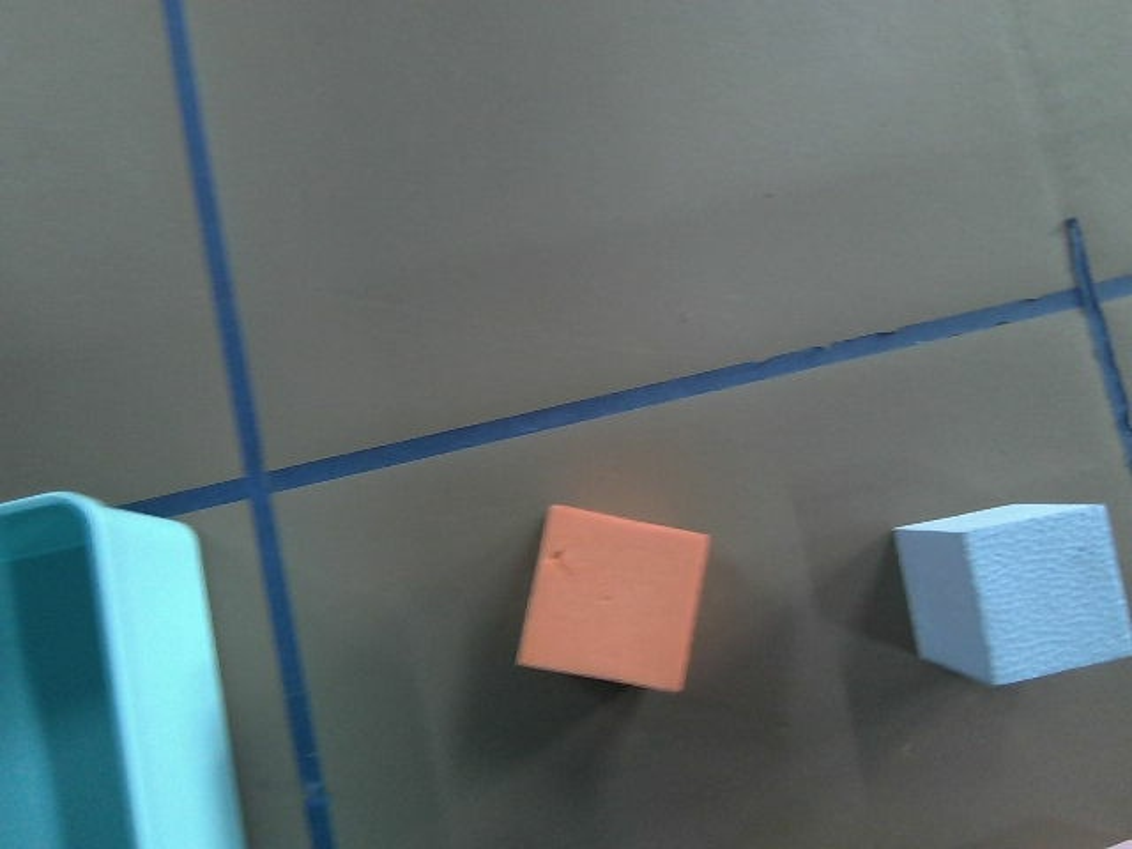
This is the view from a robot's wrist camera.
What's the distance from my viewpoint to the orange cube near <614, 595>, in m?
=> 0.315
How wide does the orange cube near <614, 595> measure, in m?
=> 0.064
